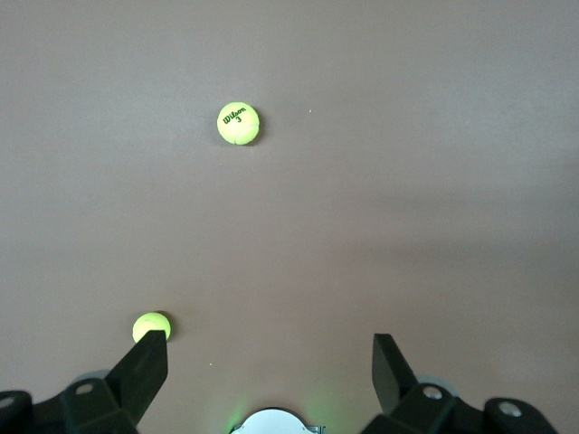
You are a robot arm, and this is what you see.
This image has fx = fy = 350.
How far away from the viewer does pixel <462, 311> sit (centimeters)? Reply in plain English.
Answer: Roughly 67.3 centimetres.
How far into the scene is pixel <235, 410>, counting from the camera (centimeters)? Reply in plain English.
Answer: Depth: 73.2 centimetres.
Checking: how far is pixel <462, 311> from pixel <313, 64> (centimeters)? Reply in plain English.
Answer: Just about 53.5 centimetres.
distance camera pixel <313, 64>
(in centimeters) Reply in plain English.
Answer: The depth is 59.5 centimetres.
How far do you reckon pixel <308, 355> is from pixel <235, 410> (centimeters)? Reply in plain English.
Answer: Around 20.2 centimetres.
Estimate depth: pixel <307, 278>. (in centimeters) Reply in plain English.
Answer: Approximately 66.9 centimetres.
